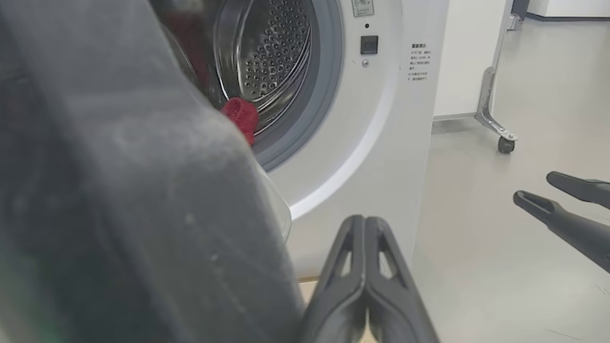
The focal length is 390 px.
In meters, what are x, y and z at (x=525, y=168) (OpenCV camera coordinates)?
(0.666, -0.005, 1.109)

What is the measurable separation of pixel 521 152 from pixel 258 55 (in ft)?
3.449

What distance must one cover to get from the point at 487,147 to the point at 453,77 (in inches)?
10.51

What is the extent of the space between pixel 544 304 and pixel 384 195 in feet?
1.419

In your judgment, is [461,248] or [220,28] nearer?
[220,28]

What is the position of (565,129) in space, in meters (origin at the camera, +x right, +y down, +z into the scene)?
(0.966, -0.152, 1.333)

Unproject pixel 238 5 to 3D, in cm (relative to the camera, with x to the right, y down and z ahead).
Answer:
(-7.0, -17.4, 41.6)

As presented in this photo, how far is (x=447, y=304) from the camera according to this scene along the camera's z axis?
69.9cm

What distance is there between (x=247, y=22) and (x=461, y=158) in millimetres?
925

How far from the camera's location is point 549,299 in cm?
69.2

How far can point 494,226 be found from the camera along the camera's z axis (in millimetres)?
885

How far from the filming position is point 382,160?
49.6 centimetres

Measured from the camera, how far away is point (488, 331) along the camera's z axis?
643 millimetres

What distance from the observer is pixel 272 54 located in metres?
0.455

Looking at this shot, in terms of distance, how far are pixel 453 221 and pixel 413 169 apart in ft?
1.516

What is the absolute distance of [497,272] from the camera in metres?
0.760

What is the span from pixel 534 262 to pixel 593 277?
11.6cm

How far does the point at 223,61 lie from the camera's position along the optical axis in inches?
17.91

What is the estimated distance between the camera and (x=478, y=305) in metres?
0.692

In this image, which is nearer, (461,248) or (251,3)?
(251,3)
